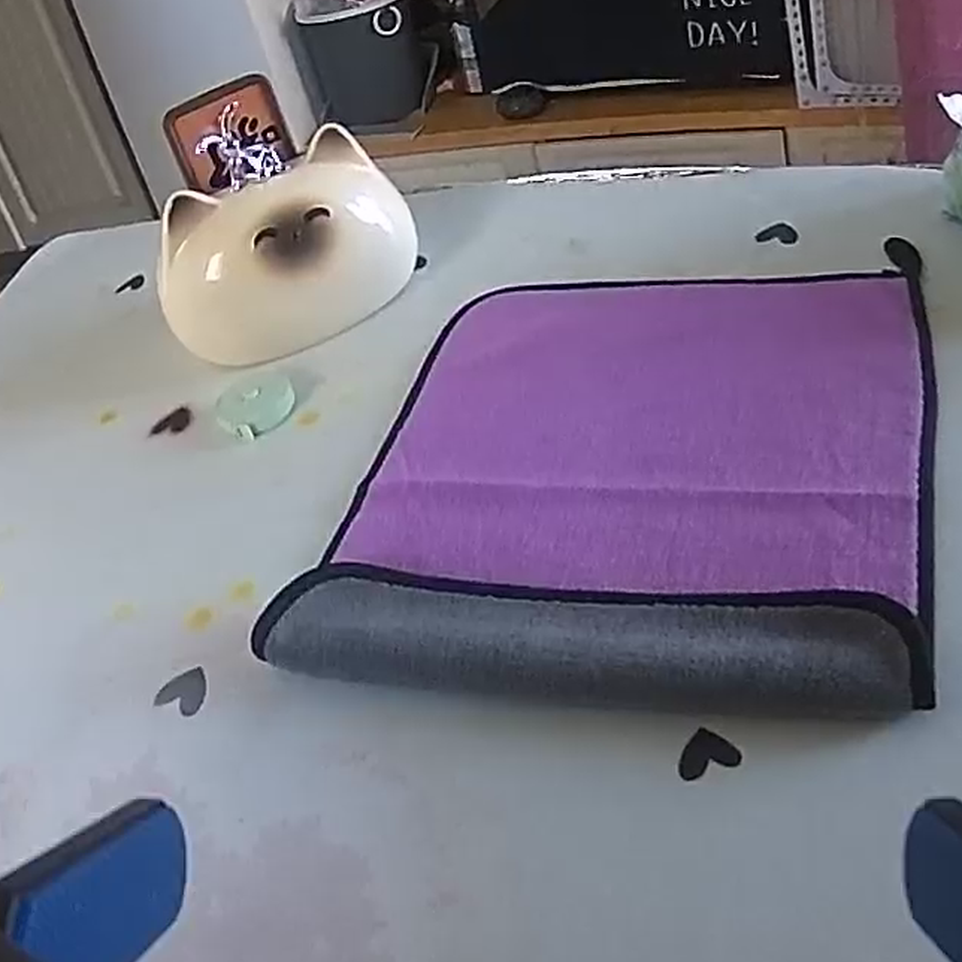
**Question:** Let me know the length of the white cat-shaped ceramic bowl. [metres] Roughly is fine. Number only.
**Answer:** 0.18

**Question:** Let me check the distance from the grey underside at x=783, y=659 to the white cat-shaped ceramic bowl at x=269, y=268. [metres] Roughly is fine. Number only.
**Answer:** 0.41

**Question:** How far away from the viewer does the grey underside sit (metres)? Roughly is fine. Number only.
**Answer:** 0.44

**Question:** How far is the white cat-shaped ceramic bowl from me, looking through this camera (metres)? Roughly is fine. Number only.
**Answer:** 0.67

